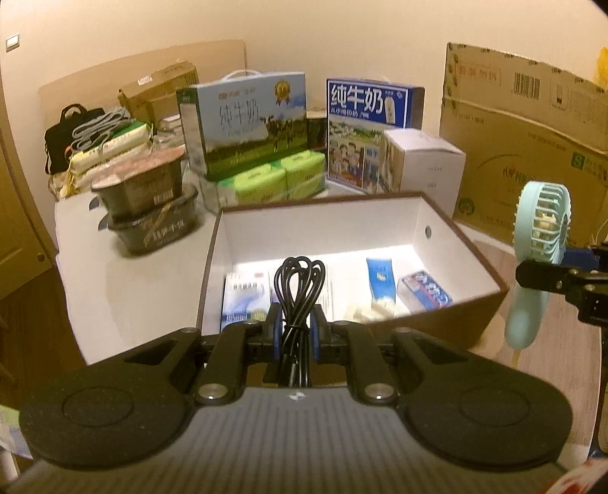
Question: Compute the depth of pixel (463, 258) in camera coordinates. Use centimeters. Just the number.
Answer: 34.6

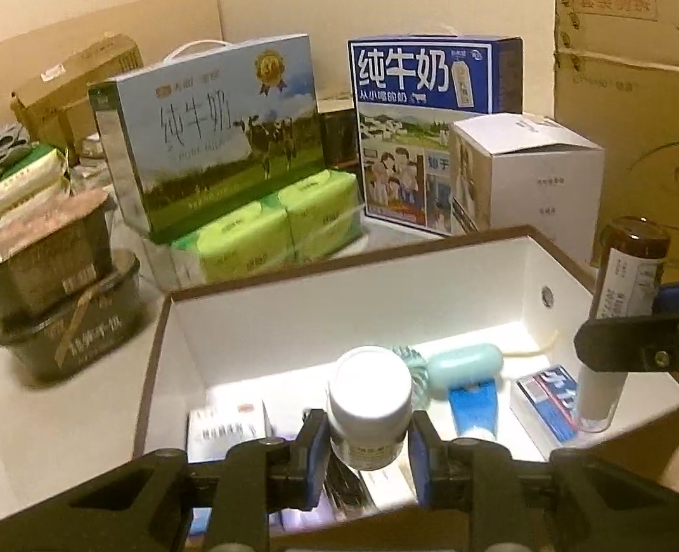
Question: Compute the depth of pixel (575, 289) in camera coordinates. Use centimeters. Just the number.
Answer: 35.8

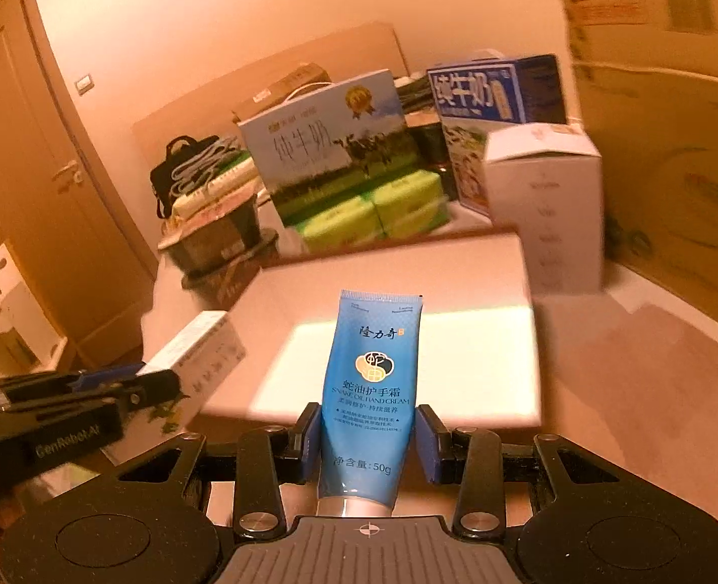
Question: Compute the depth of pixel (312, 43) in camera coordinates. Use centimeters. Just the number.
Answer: 147.8

